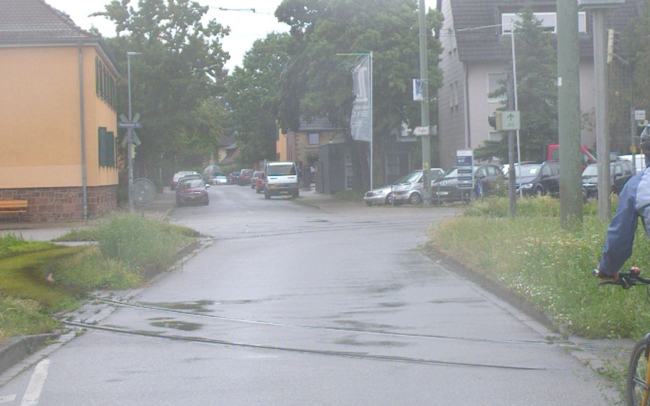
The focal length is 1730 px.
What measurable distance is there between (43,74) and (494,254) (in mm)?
43768

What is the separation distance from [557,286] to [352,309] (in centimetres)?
228

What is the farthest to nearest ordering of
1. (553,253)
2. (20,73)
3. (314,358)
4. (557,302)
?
(20,73) → (553,253) → (557,302) → (314,358)

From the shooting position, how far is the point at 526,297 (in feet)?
60.1

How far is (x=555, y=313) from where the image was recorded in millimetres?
16112

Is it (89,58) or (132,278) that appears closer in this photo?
(132,278)

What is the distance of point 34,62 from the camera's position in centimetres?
6488

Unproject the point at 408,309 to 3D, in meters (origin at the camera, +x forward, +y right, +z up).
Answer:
(18.80, 0.91, -1.15)

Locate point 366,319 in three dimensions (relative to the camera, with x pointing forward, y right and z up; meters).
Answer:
(17.17, 0.41, -1.15)

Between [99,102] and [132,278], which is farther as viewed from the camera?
[99,102]

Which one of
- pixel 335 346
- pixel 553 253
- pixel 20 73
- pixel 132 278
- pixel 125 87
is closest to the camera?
pixel 335 346

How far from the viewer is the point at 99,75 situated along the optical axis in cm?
6509

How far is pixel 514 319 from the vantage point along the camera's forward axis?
54.5 feet

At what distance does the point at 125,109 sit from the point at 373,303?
5649cm

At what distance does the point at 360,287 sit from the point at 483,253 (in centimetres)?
490

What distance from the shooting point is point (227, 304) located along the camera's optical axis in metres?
19.8

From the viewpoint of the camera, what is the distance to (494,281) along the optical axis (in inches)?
860

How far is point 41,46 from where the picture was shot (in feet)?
213

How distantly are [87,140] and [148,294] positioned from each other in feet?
146

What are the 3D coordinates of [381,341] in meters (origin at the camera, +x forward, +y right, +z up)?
(14.88, 0.49, -1.18)

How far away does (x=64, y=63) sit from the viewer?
65.0 m

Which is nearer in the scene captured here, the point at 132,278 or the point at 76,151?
the point at 132,278

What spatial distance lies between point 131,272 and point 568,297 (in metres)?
8.02
